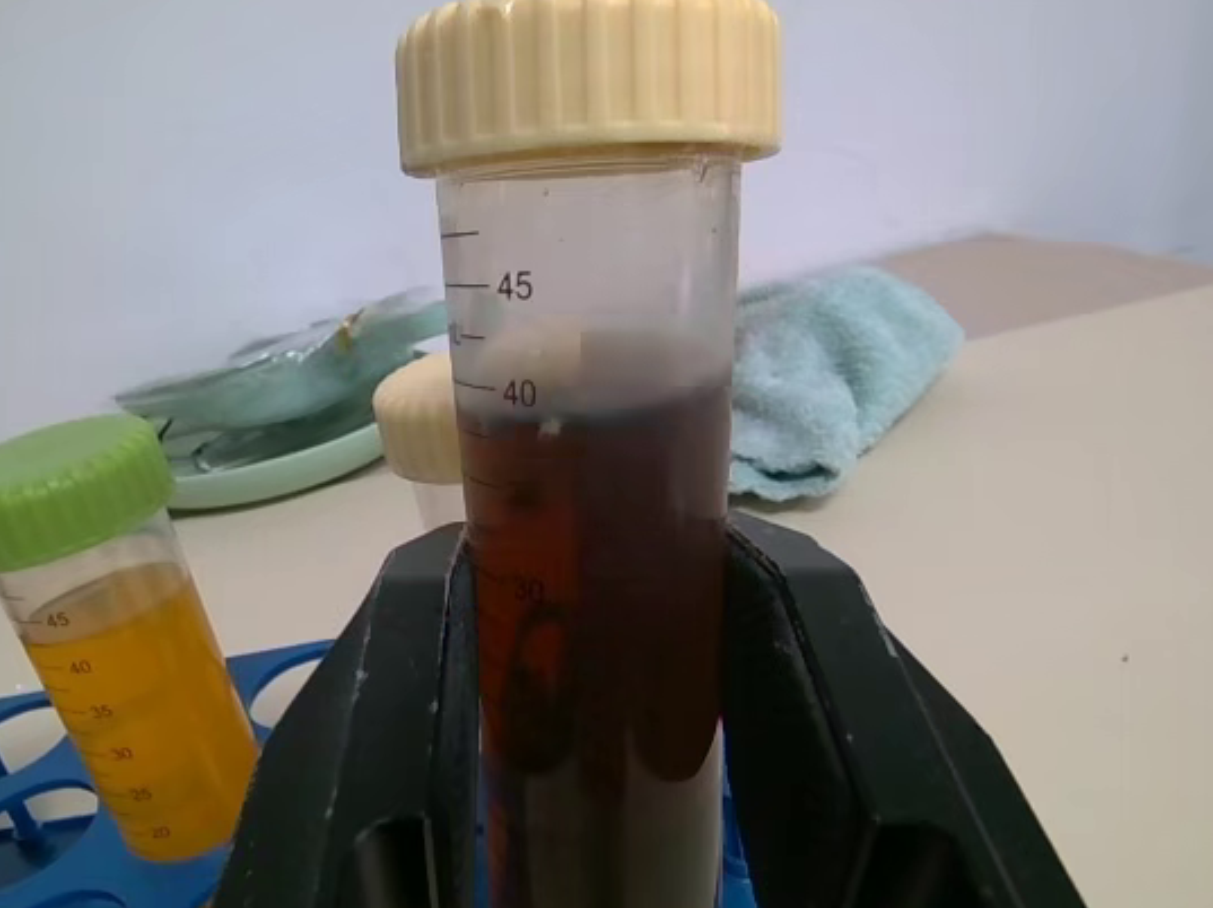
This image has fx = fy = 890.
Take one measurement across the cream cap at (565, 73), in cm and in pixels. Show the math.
True size ≈ 3.2 cm
Edges: (399, 82), (778, 62)
Size in the image = √((778 − 399)² + (82 − 62)²) = 380 px
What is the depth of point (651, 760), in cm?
8.6
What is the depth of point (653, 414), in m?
0.08
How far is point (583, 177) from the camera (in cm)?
7.0
